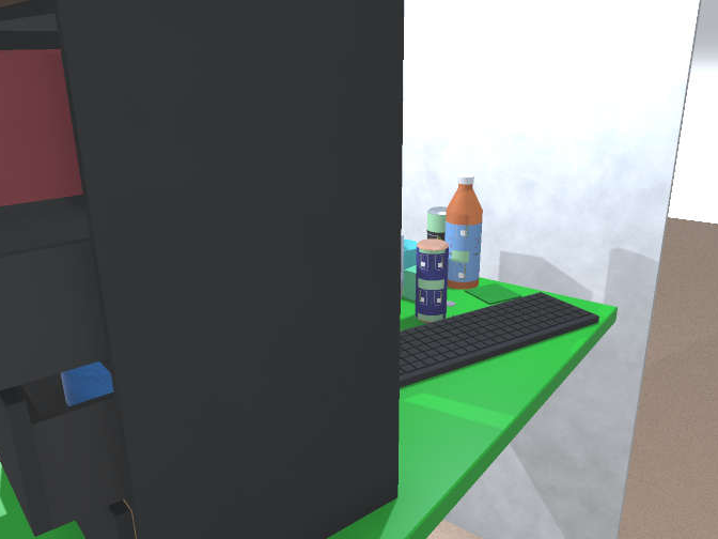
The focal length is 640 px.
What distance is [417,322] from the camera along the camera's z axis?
1083 mm

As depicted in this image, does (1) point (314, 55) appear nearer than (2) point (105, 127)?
No

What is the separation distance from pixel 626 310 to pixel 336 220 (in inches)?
41.57

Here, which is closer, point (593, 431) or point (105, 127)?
point (105, 127)

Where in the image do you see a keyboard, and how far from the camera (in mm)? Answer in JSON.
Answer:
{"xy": [485, 335], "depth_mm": 994}

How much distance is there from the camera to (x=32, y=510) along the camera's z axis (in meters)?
0.435

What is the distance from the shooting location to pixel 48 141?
38.5 centimetres

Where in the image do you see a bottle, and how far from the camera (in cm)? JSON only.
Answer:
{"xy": [464, 235], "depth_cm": 118.9}

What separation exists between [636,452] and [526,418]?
1570 millimetres

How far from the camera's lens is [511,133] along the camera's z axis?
1.429m

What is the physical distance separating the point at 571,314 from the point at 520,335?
12.7cm

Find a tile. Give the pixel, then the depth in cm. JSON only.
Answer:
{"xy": [493, 293], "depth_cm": 119.5}

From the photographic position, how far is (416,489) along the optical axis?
67.9cm

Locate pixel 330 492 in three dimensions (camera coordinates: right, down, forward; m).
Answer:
(-0.027, 0.208, 0.600)

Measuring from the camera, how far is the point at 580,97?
1.320 m

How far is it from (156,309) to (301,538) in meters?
0.280

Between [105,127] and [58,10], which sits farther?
[105,127]

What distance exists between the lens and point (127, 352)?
1.428 ft

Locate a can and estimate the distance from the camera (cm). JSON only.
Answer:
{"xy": [432, 279], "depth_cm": 105.0}

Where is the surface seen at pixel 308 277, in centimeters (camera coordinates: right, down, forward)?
(-4.1, 0.6, 51.8)

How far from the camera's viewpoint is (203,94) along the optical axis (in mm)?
423
